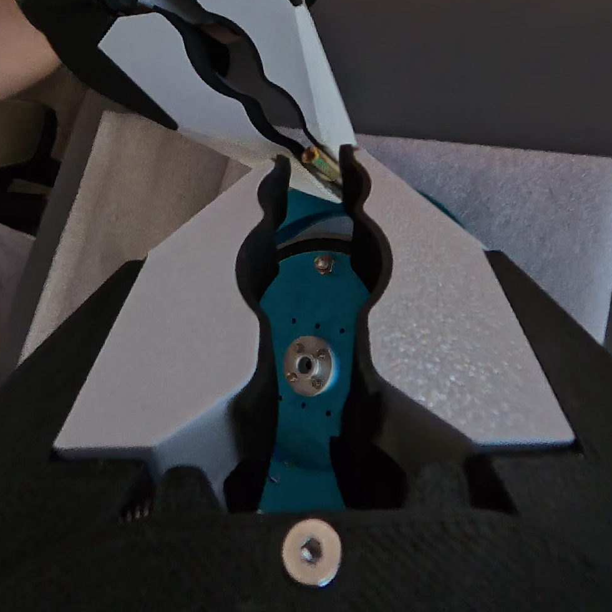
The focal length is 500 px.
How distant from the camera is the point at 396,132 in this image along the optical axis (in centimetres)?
20.2

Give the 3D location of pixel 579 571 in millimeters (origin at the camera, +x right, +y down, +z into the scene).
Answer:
(27, 25, 54)

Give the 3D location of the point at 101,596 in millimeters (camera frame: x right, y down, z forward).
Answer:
(-19, 26, 55)

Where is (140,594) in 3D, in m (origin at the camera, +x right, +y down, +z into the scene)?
(-0.015, 0.026, 0.055)

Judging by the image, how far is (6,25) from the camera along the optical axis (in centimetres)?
28.0

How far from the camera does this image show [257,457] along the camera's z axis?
0.605ft

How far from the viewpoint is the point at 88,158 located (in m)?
0.304

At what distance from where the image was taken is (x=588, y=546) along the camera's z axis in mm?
60

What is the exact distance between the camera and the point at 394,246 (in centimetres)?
9.6

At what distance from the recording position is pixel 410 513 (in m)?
0.059

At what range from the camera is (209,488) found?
6.5 cm

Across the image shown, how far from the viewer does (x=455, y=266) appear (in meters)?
0.093
